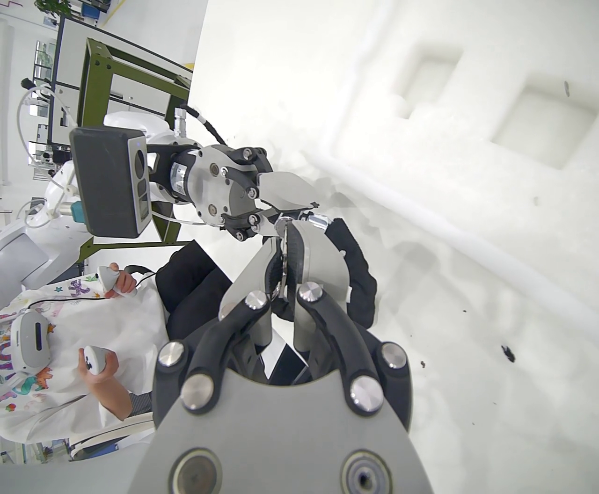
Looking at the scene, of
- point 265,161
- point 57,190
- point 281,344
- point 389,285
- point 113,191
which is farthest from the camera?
point 281,344

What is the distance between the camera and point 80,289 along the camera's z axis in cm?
64.4

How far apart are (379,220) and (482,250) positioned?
0.102m

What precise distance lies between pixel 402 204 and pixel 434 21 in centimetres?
14.9

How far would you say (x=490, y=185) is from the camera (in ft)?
0.493

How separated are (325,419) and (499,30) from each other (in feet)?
0.828

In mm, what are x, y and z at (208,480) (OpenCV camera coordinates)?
(-17, 49, 42)

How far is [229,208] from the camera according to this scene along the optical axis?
20.9cm

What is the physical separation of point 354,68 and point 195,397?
0.266m

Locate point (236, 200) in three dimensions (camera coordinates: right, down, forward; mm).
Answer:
(-52, -37, 212)

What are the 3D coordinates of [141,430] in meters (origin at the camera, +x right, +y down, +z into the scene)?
(-0.503, 0.643, 0.710)

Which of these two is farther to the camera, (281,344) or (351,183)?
(281,344)

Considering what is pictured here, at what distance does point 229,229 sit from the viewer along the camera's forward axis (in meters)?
0.219

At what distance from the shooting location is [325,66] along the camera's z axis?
26.8cm

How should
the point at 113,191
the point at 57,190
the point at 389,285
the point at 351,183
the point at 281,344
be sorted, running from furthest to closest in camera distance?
the point at 281,344 → the point at 57,190 → the point at 389,285 → the point at 351,183 → the point at 113,191

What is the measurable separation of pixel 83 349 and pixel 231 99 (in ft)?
2.384

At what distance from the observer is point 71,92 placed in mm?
1182

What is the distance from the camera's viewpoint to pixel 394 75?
18.7cm

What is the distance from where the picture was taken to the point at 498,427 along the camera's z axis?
0.178 metres

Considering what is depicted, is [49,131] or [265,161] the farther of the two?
[49,131]

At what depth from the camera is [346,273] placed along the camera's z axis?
0.328 ft

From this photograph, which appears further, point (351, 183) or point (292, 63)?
point (292, 63)

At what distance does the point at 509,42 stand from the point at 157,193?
0.328 metres
